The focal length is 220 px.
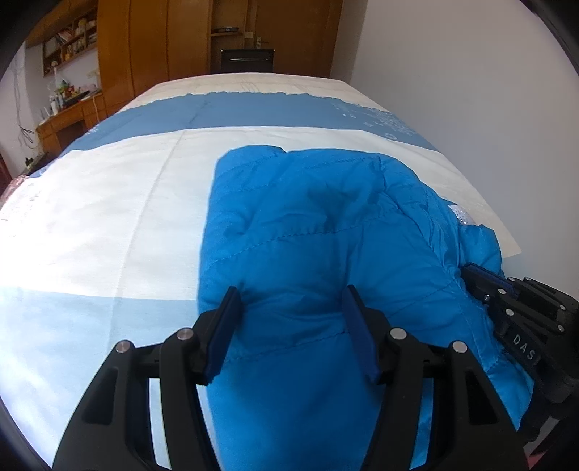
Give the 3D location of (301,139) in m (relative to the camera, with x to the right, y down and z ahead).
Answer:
(0.019, -0.163, 0.346)

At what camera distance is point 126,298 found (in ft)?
0.50

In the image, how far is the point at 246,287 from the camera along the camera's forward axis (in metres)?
0.12

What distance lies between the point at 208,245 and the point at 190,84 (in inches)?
32.41

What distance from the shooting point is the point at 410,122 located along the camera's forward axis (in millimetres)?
1188

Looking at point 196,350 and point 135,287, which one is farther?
point 135,287

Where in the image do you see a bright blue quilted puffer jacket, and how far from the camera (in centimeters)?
[318,232], 13.5 centimeters

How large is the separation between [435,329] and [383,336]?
0.179 feet

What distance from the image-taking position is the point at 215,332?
0.08m

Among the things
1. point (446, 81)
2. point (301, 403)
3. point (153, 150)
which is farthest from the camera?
point (446, 81)

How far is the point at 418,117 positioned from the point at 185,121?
1.38 metres

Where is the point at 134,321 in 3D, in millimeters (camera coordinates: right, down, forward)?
(-127, 69, 140)

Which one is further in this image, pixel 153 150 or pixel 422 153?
pixel 422 153

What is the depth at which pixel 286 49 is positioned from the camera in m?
1.82

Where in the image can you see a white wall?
(489, 91)

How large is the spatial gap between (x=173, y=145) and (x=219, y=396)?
0.36m

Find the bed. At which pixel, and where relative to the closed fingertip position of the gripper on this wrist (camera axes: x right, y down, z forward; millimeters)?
(109, 217), offset (-220, -58, 74)

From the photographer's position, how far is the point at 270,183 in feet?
0.55

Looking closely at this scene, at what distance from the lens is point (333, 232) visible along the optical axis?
0.449 ft

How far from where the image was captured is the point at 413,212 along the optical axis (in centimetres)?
14.7
